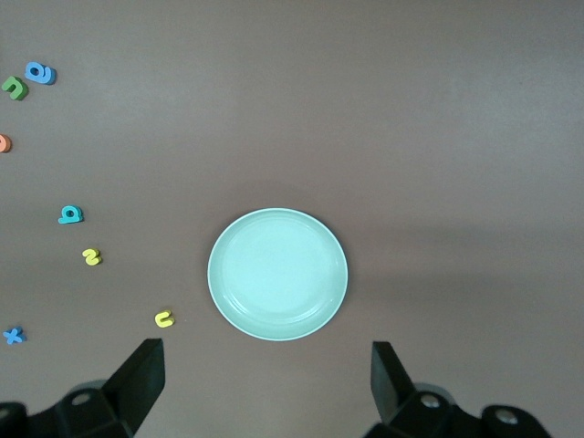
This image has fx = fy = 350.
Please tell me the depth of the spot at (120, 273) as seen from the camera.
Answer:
52.9 centimeters
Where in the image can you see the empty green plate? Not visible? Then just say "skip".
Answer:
(278, 275)
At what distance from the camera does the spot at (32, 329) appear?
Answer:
55.0 centimeters
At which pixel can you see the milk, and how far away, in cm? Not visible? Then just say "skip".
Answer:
skip
